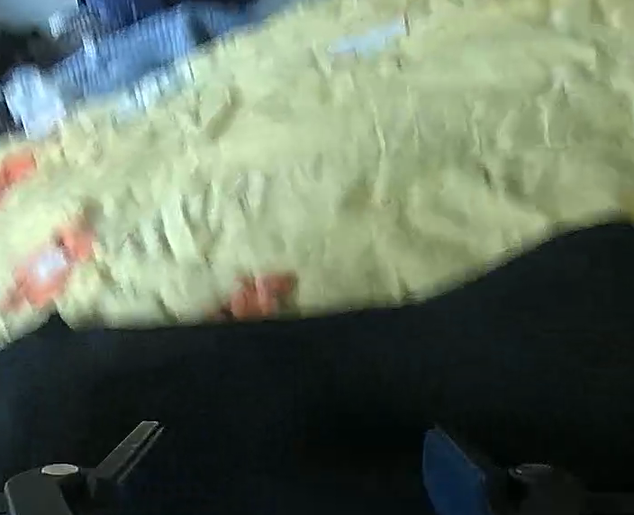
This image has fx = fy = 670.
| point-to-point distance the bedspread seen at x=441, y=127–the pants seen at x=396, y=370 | 17.2 centimetres |
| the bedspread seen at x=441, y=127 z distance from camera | 33.1 centimetres |
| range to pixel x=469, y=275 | 20.9 centimetres |
